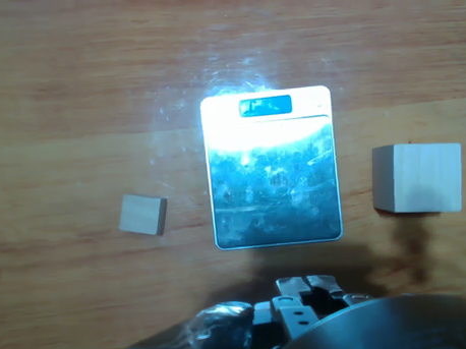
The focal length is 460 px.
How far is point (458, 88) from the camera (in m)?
0.381
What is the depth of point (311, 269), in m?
0.387
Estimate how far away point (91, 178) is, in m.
0.392
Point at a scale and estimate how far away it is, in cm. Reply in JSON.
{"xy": [268, 127], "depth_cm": 37.3}
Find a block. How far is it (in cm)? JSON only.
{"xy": [417, 168], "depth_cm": 33.7}
